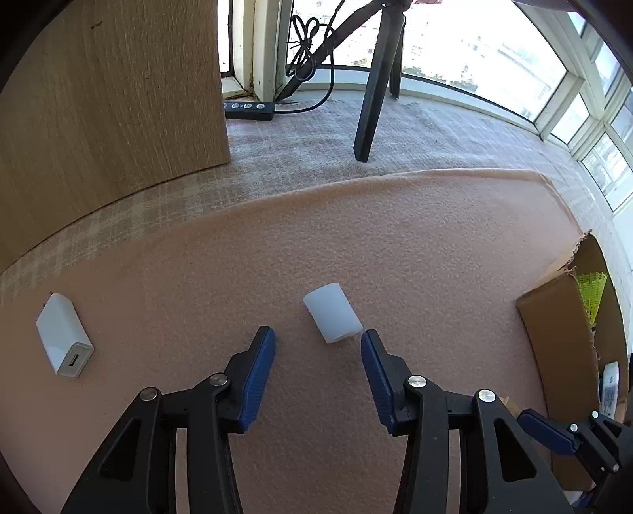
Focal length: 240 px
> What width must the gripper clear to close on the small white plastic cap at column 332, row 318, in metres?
0.021 m.
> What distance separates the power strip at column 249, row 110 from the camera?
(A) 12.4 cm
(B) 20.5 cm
(B) 20.5 cm
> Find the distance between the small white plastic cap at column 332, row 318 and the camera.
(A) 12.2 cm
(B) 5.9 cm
(A) 12.2 cm
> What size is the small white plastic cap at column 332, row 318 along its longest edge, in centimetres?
2.9 cm.
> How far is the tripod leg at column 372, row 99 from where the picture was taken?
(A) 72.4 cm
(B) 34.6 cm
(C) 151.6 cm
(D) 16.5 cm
(D) 16.5 cm
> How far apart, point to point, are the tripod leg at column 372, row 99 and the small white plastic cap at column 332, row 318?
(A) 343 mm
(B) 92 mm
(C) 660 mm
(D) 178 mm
(D) 178 mm
